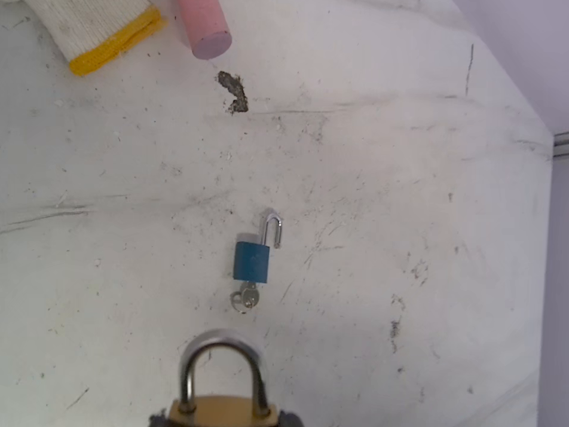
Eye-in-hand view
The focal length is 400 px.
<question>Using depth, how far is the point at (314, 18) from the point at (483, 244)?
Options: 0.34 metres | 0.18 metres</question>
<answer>0.34 metres</answer>
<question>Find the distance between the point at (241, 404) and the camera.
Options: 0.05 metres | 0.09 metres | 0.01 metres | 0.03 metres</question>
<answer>0.09 metres</answer>
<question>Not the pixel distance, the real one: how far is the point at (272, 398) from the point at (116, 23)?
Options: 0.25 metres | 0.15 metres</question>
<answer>0.25 metres</answer>
